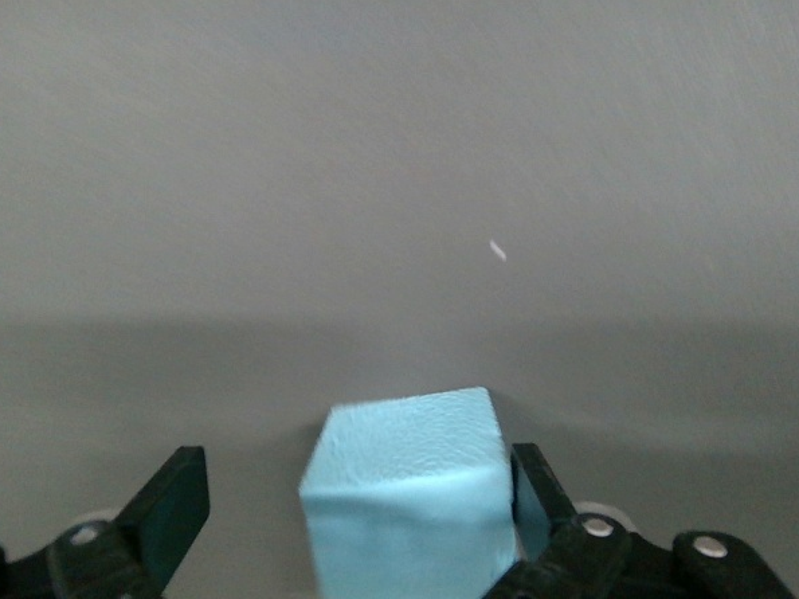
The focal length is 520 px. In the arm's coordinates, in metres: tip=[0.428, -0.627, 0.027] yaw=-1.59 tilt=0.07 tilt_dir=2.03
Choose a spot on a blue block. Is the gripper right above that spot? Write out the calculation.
Blue block: pixel (406, 488)
Going straight down, the gripper lands at: (360, 479)
Error right in the image ≈ 0.016 m
Error up in the image ≈ 0.008 m
Image right, in the arm's axes = (cos(yaw), sin(yaw)) = (cos(-1.59), sin(-1.59)) = (-0.019, -1.000)
Image up, in the arm's axes = (-sin(yaw), cos(yaw)) = (1.000, -0.019)
Move = error right × image right + error up × image up = 0.016 × (-0.019, -1.000) + 0.008 × (1.000, -0.019) = (0.008, -0.016) m
Goal = tip + move = (0.428, -0.627) + (0.008, -0.016) = (0.436, -0.643) m
Length of the move = √(0.008² + (-0.016)²) = 0.018 m
Lined up (within 0.02 m)? 0.018 < 0.02, so yes
